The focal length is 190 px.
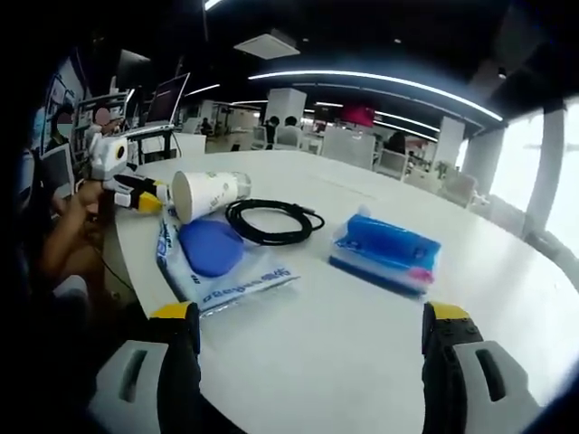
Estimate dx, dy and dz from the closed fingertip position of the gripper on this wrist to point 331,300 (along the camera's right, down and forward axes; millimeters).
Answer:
(13, 27, 57)

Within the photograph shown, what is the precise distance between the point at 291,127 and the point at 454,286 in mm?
3508

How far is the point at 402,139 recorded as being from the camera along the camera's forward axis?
264.4 centimetres

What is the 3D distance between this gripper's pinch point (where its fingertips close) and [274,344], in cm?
5.9

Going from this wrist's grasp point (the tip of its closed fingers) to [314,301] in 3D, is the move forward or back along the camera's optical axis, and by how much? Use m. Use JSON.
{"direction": "forward", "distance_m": 0.052}

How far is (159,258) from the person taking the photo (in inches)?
6.55

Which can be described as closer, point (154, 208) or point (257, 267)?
point (257, 267)

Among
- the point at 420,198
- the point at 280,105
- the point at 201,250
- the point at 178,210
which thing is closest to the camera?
the point at 201,250

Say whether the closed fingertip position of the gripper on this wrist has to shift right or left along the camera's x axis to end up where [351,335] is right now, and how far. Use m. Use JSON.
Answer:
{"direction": "right", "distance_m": 0.028}

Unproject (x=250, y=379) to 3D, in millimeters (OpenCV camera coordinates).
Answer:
(-41, 113, 97)

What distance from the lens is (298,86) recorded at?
4.345 meters

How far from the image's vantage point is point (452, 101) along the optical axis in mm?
2893

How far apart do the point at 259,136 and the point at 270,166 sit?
10.984 ft

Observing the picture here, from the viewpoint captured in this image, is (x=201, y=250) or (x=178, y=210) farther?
(x=178, y=210)

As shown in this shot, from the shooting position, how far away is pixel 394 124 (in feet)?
13.829

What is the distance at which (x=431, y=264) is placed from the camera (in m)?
0.199

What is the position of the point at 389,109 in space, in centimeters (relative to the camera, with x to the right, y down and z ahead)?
(213.1, -288.1, 407.8)

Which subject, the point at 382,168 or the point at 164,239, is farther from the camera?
the point at 382,168

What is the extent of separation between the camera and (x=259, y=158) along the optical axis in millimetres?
828

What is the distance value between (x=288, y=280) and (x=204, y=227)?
13.8 cm

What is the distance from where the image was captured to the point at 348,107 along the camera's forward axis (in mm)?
3301

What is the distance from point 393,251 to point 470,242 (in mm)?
402

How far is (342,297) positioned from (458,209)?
944 millimetres

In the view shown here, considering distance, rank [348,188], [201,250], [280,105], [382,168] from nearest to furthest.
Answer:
[201,250] < [348,188] < [382,168] < [280,105]

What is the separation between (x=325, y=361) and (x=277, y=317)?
0.058 metres

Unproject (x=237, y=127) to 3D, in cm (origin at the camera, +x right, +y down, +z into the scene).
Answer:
(-190.7, -251.3, 454.1)

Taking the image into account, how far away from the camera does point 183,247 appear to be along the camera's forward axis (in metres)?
0.194
